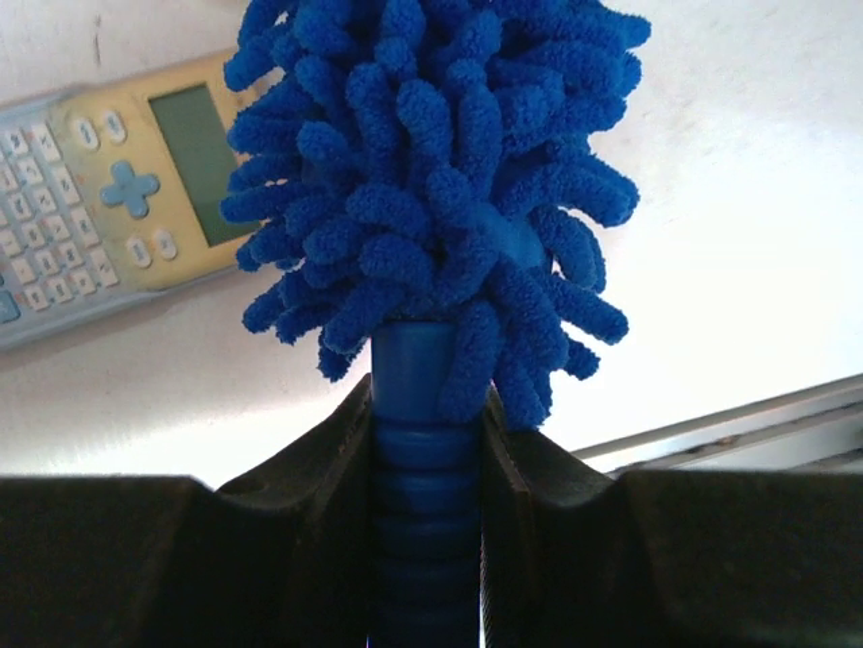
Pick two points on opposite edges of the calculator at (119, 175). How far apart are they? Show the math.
True span: about 8.1 cm
Endpoints: (98, 86), (148, 299)
Span in pixels = sqrt((148 - 98)^2 + (299 - 86)^2) = 219 px
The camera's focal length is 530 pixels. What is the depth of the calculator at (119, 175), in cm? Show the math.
Distance = focal length * true span / span in pixels = 530 * 8.1 / 219 = 19.6 cm
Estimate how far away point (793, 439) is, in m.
0.309
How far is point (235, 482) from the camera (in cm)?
7.7
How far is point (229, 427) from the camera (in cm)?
23.5
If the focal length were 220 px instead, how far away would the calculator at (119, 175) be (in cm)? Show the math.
Distance = focal length * true span / span in pixels = 220 * 8.1 / 219 = 8.1 cm
